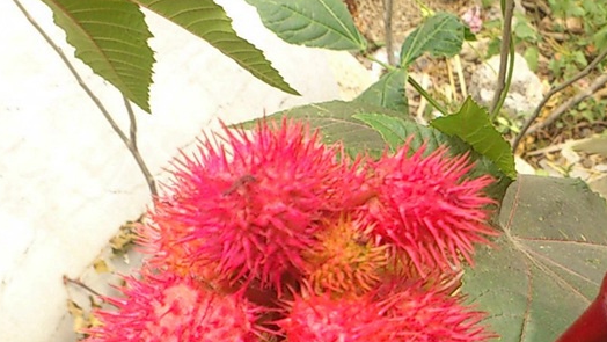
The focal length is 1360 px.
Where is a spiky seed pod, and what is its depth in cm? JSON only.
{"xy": [253, 204], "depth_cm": 20.5}
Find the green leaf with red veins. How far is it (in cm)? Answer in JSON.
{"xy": [567, 284], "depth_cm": 28.9}
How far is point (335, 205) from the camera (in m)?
0.218
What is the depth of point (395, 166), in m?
0.220
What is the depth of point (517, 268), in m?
0.289
